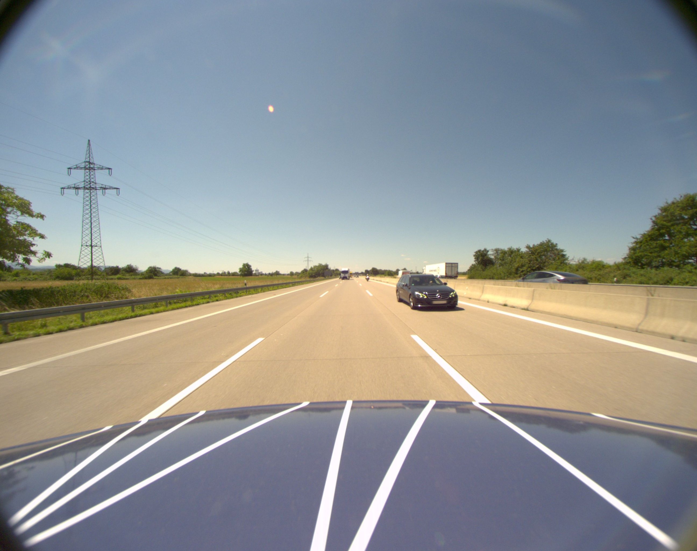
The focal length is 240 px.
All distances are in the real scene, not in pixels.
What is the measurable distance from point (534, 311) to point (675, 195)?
38594 mm

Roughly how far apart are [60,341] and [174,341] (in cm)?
353

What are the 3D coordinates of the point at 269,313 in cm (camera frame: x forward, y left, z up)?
(1122, 368, -159)

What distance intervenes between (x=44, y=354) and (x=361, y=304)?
10.8 m

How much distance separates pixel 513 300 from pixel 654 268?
112 ft

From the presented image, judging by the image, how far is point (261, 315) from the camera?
10.7 meters

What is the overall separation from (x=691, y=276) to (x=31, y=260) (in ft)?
173

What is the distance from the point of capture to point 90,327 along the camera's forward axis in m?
8.58

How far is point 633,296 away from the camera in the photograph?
7.84m

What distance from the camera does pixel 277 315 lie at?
10.5 m

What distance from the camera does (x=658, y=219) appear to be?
29.0 meters

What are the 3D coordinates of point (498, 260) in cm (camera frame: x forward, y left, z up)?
(5912, -3579, 420)

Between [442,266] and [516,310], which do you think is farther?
[442,266]

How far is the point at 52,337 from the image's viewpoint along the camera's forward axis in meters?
7.43

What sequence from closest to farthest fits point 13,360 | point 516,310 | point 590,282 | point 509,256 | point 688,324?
1. point 688,324
2. point 13,360
3. point 516,310
4. point 590,282
5. point 509,256

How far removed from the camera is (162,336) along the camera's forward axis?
7203 millimetres

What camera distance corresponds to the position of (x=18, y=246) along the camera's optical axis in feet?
45.8

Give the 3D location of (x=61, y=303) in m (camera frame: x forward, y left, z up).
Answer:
(14.60, 17.18, -1.50)

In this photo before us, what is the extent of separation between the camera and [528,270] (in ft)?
151

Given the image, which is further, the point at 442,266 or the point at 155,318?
the point at 442,266

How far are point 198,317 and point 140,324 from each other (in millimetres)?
1916

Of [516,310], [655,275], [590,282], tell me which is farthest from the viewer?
[655,275]
